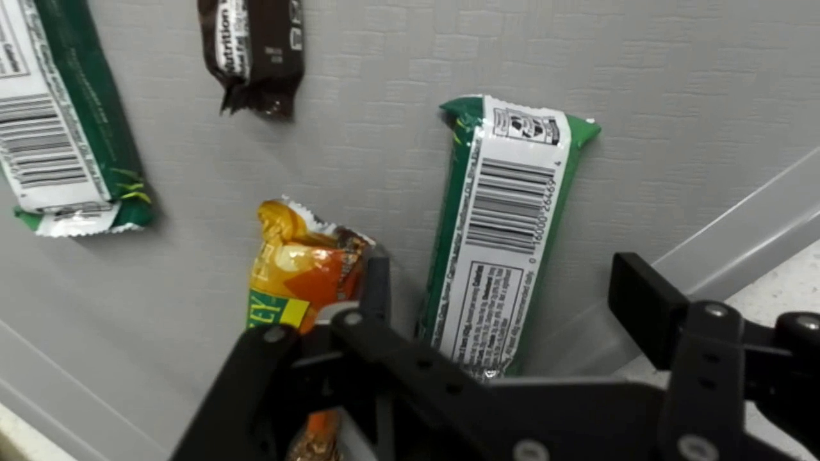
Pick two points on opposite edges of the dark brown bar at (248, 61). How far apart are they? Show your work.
True span ≈ 3.4 cm
Endpoints: (205, 61), (304, 61)
Span in pixels = 304 - 205 = 99 px
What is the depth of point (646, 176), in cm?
17.8
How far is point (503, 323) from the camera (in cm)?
17.7
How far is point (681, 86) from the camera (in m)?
0.167
